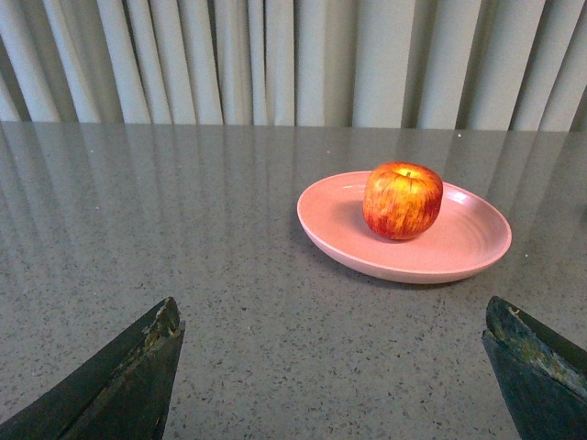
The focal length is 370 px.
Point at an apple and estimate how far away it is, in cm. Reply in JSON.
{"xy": [402, 201], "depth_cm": 30.8}
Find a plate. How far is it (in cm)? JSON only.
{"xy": [468, 238], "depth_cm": 34.9}
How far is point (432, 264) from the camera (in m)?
0.315
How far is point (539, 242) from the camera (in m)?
0.355
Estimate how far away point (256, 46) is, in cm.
63.7
